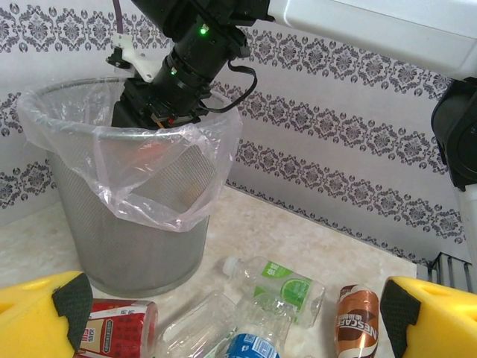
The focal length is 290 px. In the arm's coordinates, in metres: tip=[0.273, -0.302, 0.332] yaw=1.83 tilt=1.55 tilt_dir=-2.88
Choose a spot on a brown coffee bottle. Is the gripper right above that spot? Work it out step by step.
Brown coffee bottle: at (355, 317)
Going straight down, the gripper lands: below the image
Gap right in the image ≈ 0.195 m
Gap up in the image ≈ 0.202 m
Image right, in the arm's axes = (cos(yaw), sin(yaw)) = (cos(1.83), sin(1.83)) = (-0.256, 0.967)
Image up, in the arm's axes = (-sin(yaw), cos(yaw)) = (-0.967, -0.256)
Move = gap right × image right + gap up × image up = 0.195 × (-0.256, 0.967) + 0.202 × (-0.967, -0.256) = (-0.245, 0.137) m
Goal = tip + move = (0.273, -0.302) + (-0.245, 0.137) = (0.028, -0.165) m
Length of the move = √((-0.245)² + 0.137²) = 0.281 m
Lined up (within 0.02 m)? 0.281 ≥ 0.02, so no
